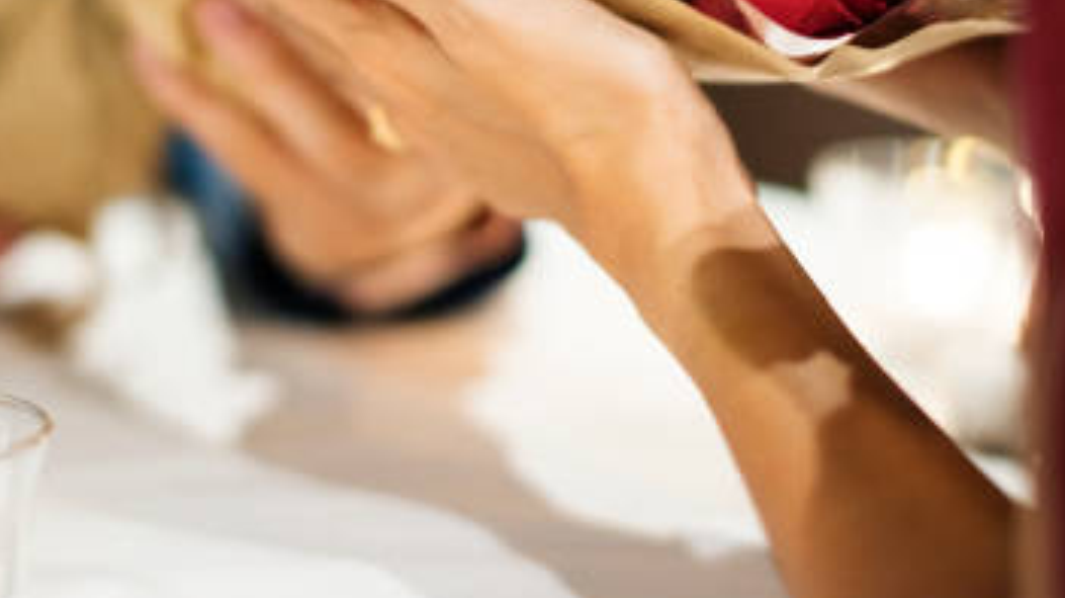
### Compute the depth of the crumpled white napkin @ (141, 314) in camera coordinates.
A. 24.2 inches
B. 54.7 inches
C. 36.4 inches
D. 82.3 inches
C

